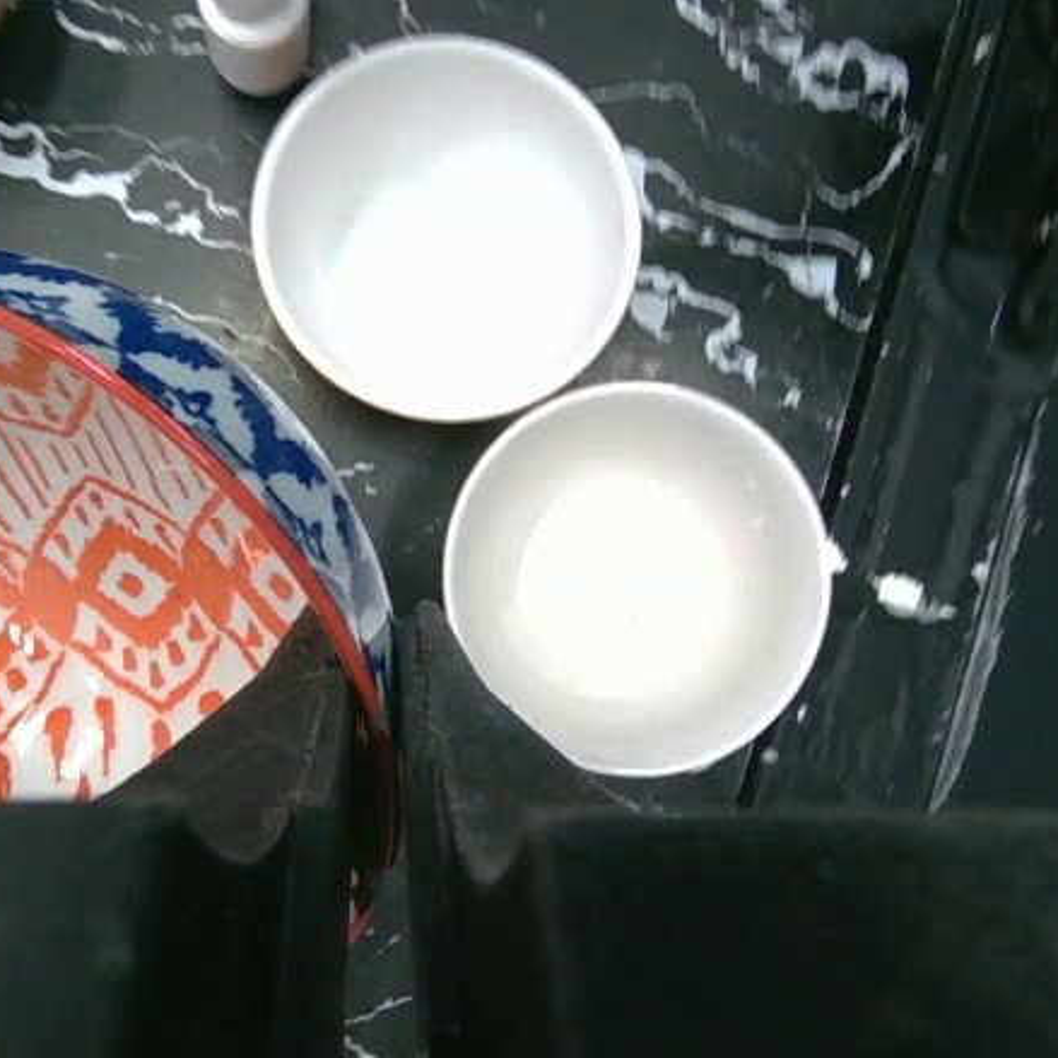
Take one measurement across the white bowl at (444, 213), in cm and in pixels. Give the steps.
Physical size ≈ 11.7 cm
Opposite edges: (254, 228), (639, 228)
Size in pixels = 639 − 254 = 385 px
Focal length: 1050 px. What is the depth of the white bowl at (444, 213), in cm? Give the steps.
Depth = focal length × physical size ÷ size in pixels = 1050 × 11.7 ÷ 385 = 31.9 cm
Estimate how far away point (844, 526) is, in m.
0.375
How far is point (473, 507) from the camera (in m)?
0.307
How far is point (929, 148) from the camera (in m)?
0.382
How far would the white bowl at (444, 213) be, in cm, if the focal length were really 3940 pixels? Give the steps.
Depth = focal length × physical size ÷ size in pixels = 3940 × 11.7 ÷ 385 = 119.7 cm
